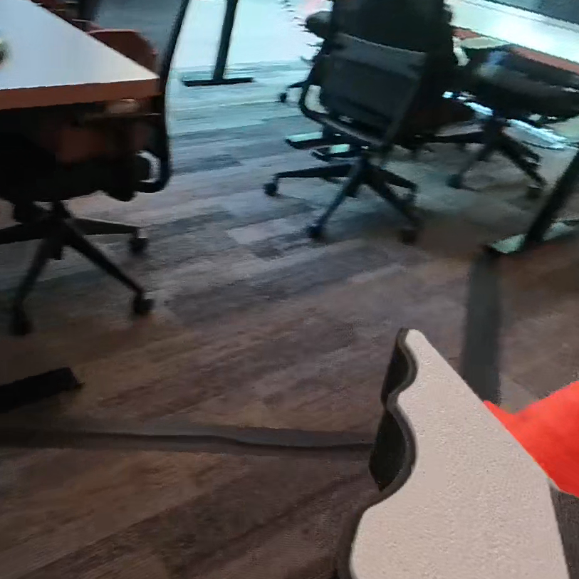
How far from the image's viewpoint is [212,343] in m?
1.77

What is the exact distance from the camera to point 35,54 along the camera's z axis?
1077 mm

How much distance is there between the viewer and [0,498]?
3.660 ft

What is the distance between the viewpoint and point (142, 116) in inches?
57.69

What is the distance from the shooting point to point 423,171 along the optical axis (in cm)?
341.3

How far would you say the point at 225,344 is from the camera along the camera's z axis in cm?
178.8

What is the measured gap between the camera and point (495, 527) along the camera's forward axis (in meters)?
0.08

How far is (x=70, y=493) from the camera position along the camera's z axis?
118.4cm
